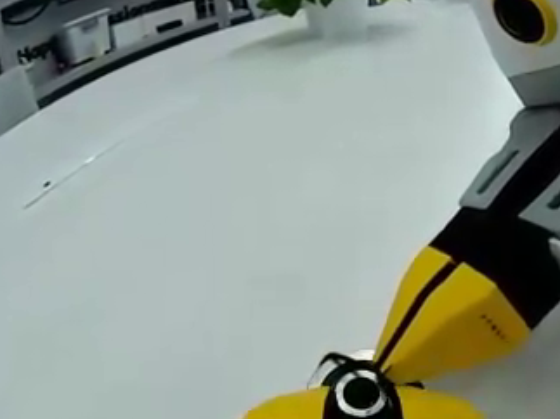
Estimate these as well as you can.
depth of the small metal wheel at <356, 395>
Answer in inches. Just the number. 5
depth of the point at <231, 309>
Answer in inches. Just the number. 7
depth of the point at <139, 310>
Answer in inches. Just the number. 8
